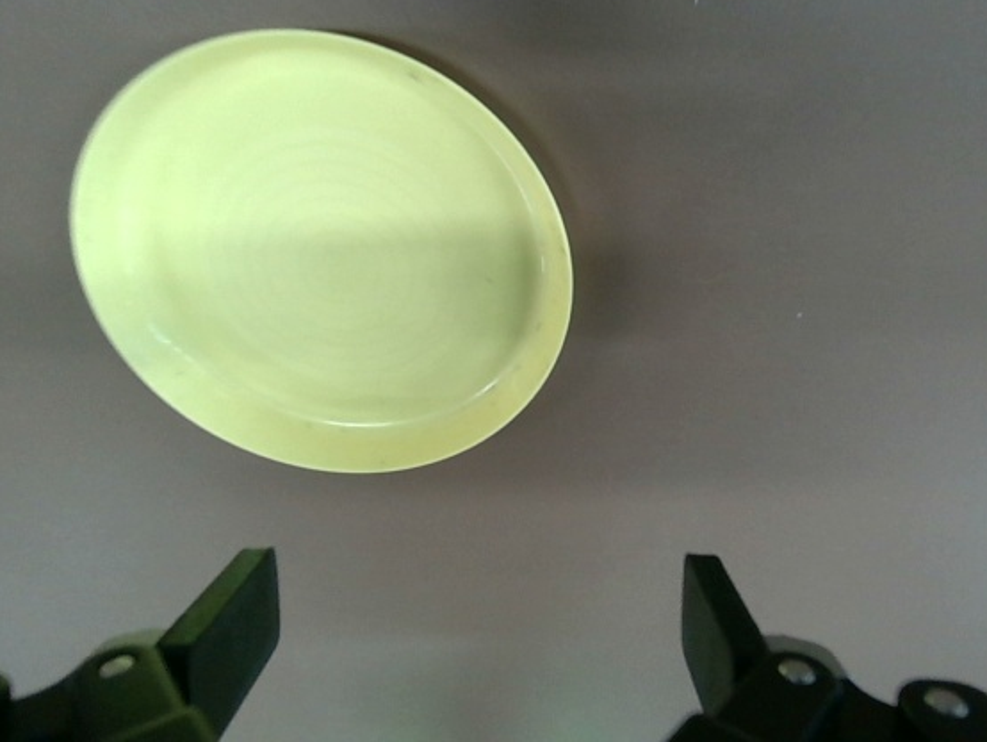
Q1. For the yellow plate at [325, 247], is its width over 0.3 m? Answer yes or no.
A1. No.

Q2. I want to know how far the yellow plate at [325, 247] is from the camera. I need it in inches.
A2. The camera is 10.7 in from the yellow plate at [325, 247].

